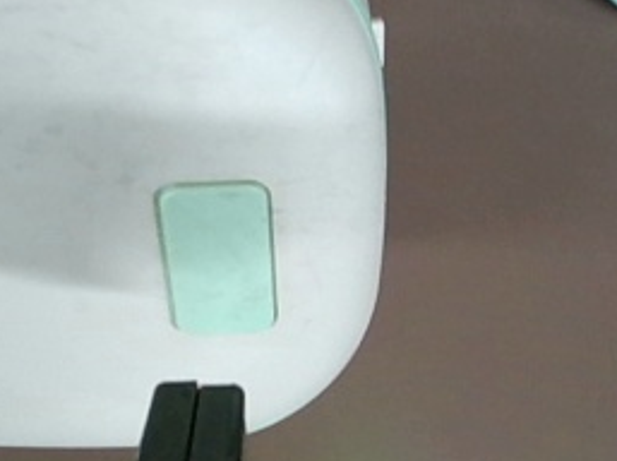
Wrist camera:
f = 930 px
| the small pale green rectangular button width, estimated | 0.025 metres. |
